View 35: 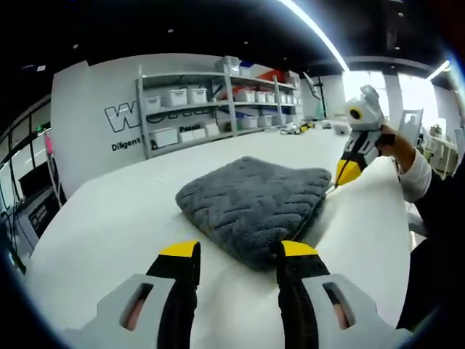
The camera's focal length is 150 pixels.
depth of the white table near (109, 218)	23.5 cm.
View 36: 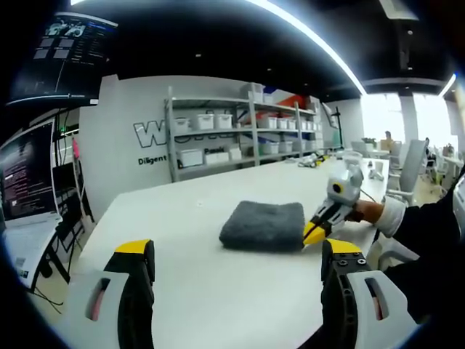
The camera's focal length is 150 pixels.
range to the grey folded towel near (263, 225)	33.5 cm.
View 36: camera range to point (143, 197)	79.3 cm.
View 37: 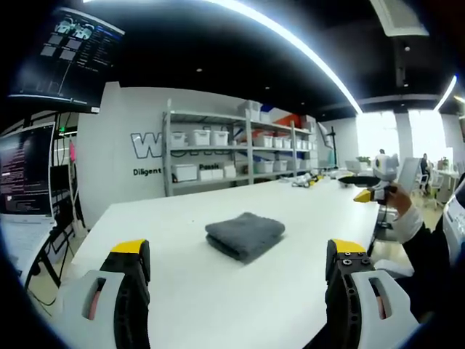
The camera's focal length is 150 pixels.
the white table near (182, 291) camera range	22.3 cm.
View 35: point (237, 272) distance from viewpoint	12.7 cm.
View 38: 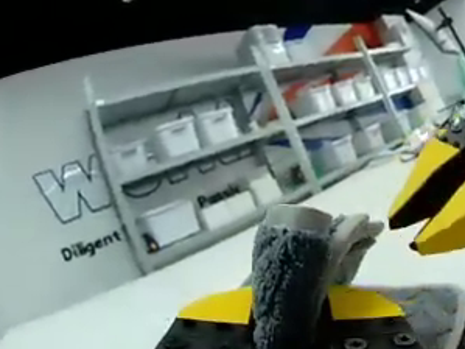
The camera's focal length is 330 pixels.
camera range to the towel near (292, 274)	7.5 cm.
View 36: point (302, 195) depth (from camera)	61.9 cm.
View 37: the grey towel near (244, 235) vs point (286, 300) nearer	Point (286, 300).
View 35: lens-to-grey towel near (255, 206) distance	15.7 cm.
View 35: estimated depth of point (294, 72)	450.0 cm.
